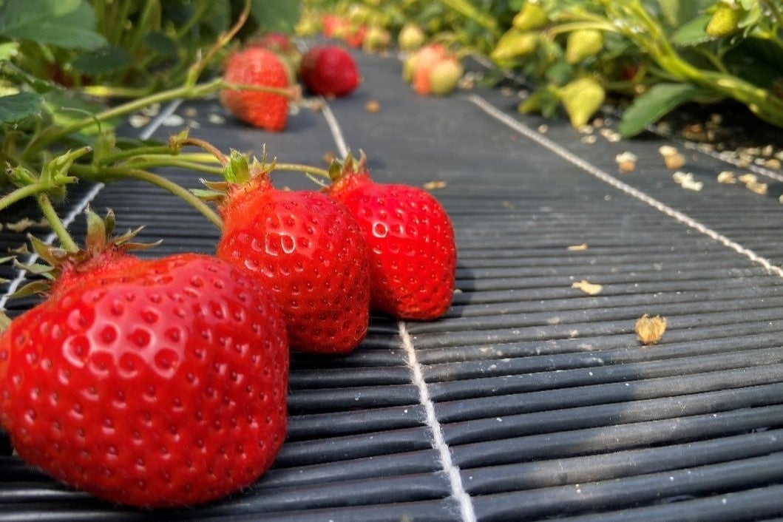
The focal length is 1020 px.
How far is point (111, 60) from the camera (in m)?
0.336
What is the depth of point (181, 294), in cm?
20.0
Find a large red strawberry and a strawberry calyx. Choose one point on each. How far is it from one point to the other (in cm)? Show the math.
Large red strawberry: at (300, 258), depth ≈ 22.4 cm
Strawberry calyx: at (82, 258), depth ≈ 20.8 cm
Gap across the image ≈ 4.3 cm
Depth gap = 22.4 - 20.8 = 1.6 cm
Distance = sqrt(gap across the image^2 + depth gap^2) = sqrt(4.3^2 + 1.6^2) = 4.6 cm
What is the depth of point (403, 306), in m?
0.251
